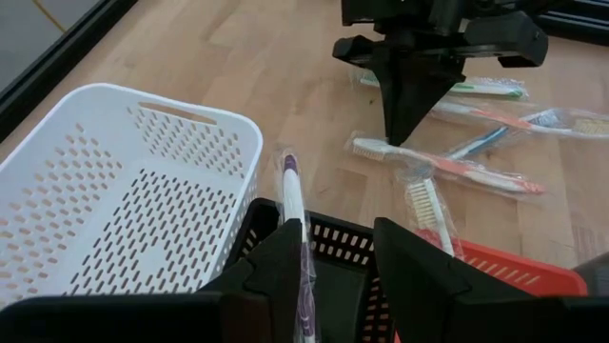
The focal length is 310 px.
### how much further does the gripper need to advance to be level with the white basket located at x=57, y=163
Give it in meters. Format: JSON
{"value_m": 0.106}

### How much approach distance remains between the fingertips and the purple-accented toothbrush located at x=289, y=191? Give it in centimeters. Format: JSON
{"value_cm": 9.2}

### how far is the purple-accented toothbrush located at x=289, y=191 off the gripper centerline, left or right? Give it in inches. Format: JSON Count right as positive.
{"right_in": -0.9}

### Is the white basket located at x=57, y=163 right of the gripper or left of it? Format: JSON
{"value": "left"}

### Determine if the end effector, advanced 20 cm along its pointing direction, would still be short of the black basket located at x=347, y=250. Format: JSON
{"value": false}

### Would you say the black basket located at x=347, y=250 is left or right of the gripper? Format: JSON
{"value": "right"}

